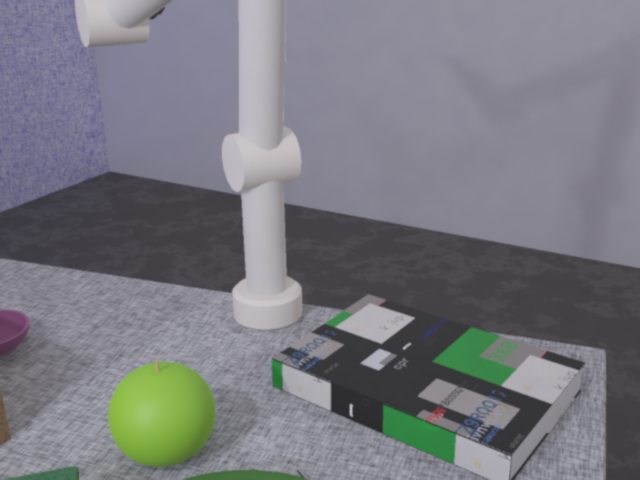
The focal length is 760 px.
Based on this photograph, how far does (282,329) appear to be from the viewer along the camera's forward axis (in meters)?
0.803

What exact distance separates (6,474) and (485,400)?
15.25 inches

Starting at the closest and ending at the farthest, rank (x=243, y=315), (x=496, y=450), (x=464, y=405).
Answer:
(x=496, y=450)
(x=464, y=405)
(x=243, y=315)

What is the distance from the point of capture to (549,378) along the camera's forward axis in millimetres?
656

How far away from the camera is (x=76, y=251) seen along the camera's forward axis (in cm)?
318.9

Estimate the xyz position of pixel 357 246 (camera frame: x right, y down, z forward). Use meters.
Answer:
(0.158, 0.027, 3.199)

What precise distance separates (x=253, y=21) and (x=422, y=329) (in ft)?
1.081

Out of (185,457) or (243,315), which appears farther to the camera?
(243,315)

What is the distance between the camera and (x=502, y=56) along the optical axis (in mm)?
2946

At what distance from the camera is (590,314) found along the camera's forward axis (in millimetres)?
2619

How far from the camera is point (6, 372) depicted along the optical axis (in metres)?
0.732

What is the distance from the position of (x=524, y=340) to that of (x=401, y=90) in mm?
2540

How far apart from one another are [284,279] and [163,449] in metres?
0.276

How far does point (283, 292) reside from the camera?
0.805 meters

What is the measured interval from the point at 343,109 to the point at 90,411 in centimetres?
281.5

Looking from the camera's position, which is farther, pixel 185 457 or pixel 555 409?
pixel 555 409

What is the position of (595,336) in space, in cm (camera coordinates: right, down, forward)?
(90.1, 31.5, 248.0)

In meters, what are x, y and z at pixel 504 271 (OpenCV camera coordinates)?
(0.718, 0.123, 2.951)

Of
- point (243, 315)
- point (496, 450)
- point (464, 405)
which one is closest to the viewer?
point (496, 450)

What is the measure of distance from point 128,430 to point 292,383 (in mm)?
169

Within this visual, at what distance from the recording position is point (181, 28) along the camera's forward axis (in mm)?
3658

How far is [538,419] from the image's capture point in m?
0.602

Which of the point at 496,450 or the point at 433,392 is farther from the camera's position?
the point at 433,392
